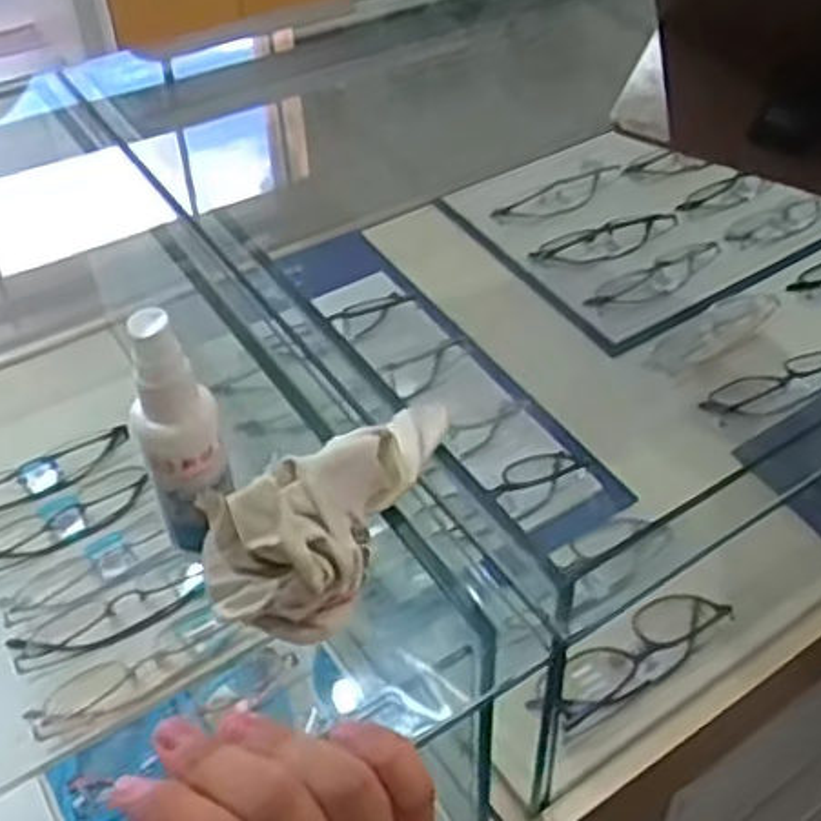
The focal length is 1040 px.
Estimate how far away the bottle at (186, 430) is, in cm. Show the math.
Opposite edges: (127, 318), (207, 530)
Physical size: about 8.2 cm
Size in the image = sqrt((207 - 127)^2 + (530 - 318)^2) = 227 px
Distance from the camera = focal length * physical size / size in the image = 1040 * 8.2 / 227 = 37.6 cm
